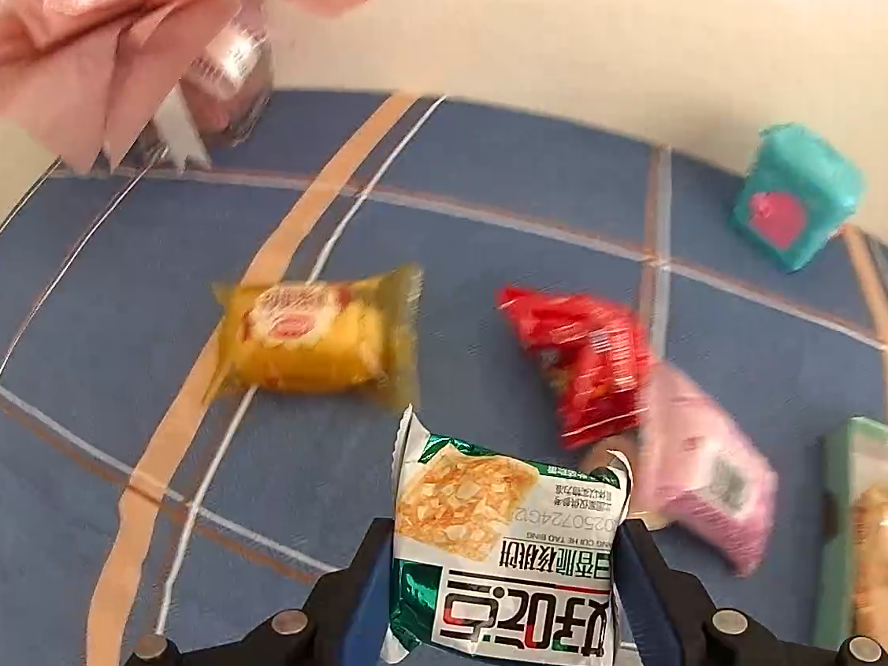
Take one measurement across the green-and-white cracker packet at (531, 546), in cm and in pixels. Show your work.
True span ~ 5.1 cm
Endpoints: (392, 538), (611, 551)
Span in pixels = sqrt((611 - 392)**2 + (551 - 538)**2) = 219 px
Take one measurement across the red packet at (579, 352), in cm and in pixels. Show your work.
True span ~ 5.3 cm
Endpoints: (541, 371), (641, 323)
Span in pixels = sqrt((641 - 541)**2 + (371 - 323)**2) = 111 px
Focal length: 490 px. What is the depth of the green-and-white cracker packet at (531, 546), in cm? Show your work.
Distance from the camera = focal length * true span / span in pixels = 490 * 5.1 / 219 = 11.4 cm
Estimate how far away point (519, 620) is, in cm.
10.0
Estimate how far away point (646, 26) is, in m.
0.273
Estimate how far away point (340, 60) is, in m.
0.339
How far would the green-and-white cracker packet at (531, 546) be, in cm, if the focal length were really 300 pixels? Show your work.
Distance from the camera = focal length * true span / span in pixels = 300 * 5.1 / 219 = 7.0 cm
